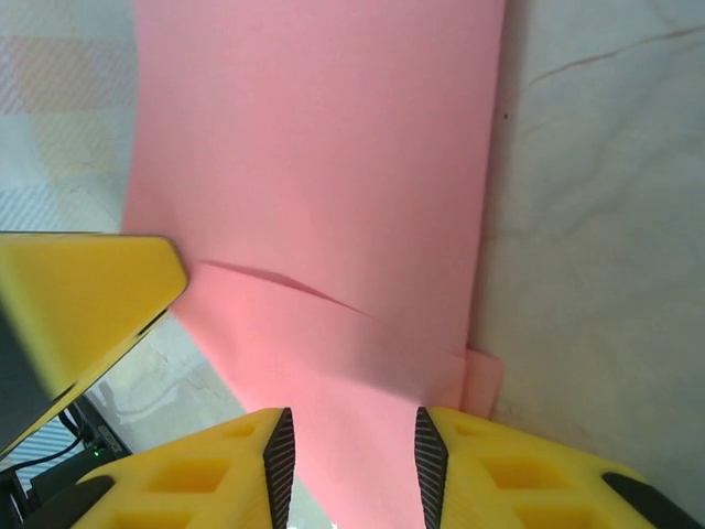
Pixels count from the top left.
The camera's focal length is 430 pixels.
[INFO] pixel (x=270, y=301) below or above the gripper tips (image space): Above.
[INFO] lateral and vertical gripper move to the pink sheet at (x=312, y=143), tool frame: Left by 0.01 m, up by 0.05 m.
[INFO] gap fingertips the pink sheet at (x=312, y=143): 0.06 m.
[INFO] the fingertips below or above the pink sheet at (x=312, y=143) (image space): Below.
